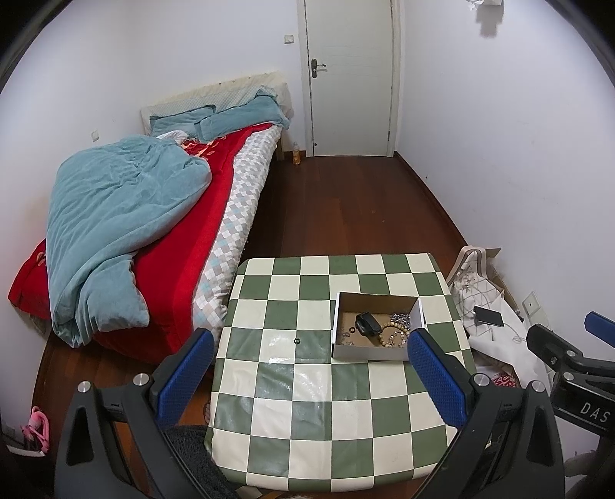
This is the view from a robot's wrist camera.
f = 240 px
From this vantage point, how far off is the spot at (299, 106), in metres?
1.900

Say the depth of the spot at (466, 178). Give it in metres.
1.114

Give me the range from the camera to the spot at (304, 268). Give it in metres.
0.630

